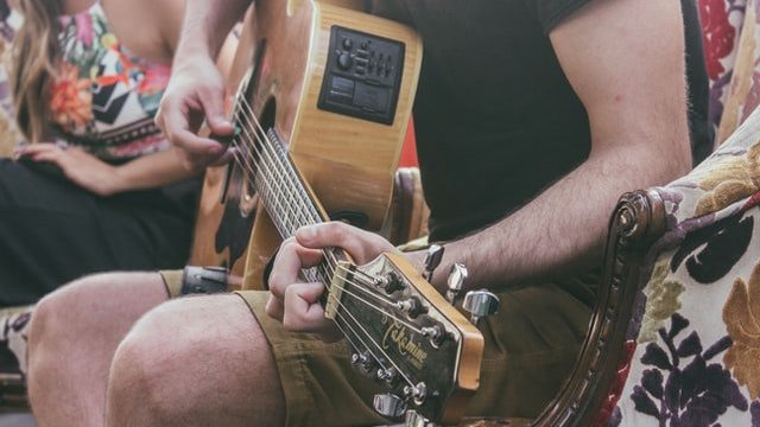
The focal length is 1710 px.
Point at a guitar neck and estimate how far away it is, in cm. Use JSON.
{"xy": [290, 201], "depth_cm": 158.4}
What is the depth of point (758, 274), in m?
1.207
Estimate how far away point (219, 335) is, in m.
1.420
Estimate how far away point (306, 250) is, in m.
1.367
